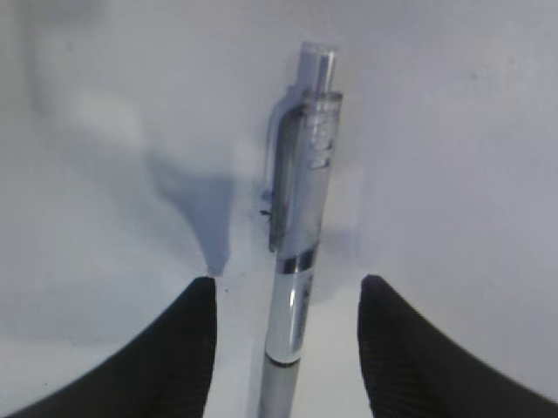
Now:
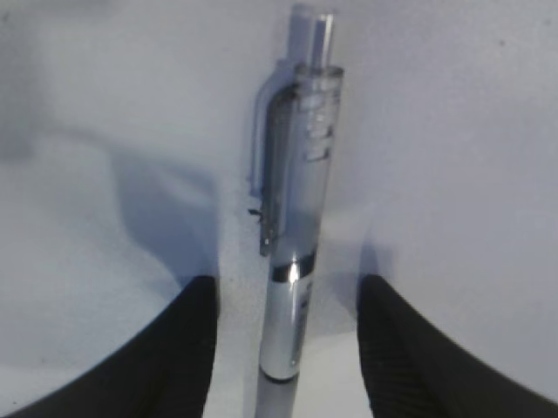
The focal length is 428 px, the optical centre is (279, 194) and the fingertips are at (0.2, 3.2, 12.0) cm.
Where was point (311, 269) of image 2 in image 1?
[312, 263]
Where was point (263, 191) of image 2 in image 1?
[274, 194]
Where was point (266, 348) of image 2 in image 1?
[271, 334]
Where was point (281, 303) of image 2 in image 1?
[285, 293]
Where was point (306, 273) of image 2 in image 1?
[307, 267]
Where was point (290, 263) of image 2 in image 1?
[294, 257]
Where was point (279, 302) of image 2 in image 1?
[283, 292]
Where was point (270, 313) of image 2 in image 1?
[276, 302]
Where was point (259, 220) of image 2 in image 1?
[269, 220]
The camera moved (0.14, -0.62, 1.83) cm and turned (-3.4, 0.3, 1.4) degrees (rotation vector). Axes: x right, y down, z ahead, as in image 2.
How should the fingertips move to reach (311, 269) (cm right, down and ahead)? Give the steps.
Same point in image 1: (312, 263)
Lens distortion: small
Without the rotation = (312, 263) rotated by (3.4, -0.3, -1.4) degrees = (311, 236)
Disparity in y = 236 - 269 = -33 px
Pixels from centre = 236 - 194 = 42 px
Depth = (focal length · move down - pixels from centre · move ahead) / disparity = (428 · (-0.62) - 42 · 1.83) / (-33) = (-265.36 - 76.86) / (-33) = -342.22 / (-33) = 10.4 cm
Right of the camera = (x - centre x) · depth / focal length = (311 - 279) · 10.4 / 428 = 0.8 cm
Down from the camera = (y - centre y) · depth / focal length = (269 - 194) · 10.4 / 428 = 1.8 cm
From the fingertips = (right, down, depth) - fingertips = (0.8, 1.8, 10.4) - (0.2, 3.2, 12.0) = (0.6, -1.4, -1.6) cm
Between the fingers? no
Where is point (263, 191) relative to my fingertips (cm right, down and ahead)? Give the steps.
Same point in image 1: (274, 194)
Lens distortion: small
Without the rotation = (274, 194) rotated by (3.4, -0.3, -1.4) degrees = (271, 169)
Disparity in y = 169 - 191 = -22 px
Pixels from centre = 169 - 194 = -25 px
Depth = (focal length · move down - pixels from centre · move ahead) / disparity = (428 · (-0.62) - (-25) · 1.83) / (-22) = (-265.36 - (-45.75)) / (-22) = -219.61 / (-22) = 10.0 cm
Right of the camera = (x - centre x) · depth / focal length = (263 - 279) · 10.0 / 428 = -0.4 cm
Down from the camera = (y - centre y) · depth / focal length = (191 - 194) · 10.0 / 428 = -0.1 cm
From the fingertips = (right, down, depth) - fingertips = (-0.4, -0.1, 10.0) - (0.2, 3.2, 12.0) = (-0.6, -3.3, -2.0) cm
Between the fingers? no
